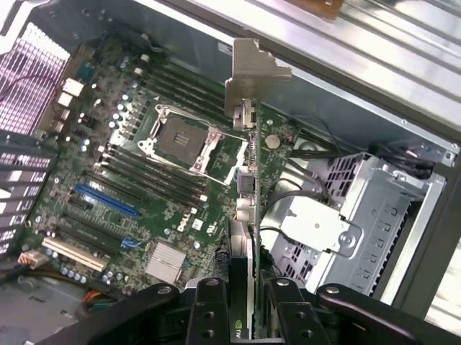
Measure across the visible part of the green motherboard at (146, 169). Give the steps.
True span ≈ 31.1 cm
Edges: (110, 285), (179, 66)
Span in the image = √((179 - 110)² + (285 - 66)²) = 230 px
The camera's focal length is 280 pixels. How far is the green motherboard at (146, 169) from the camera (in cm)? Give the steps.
Distance = focal length · true span / span in the image = 280 · 31.1 / 230 = 37.9 cm
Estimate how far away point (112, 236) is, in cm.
38.1
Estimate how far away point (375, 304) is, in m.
0.09
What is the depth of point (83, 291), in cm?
37.0
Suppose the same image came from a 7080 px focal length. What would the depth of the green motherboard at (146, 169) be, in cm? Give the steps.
Distance = focal length · true span / span in the image = 7080 · 31.1 / 230 = 957.3 cm
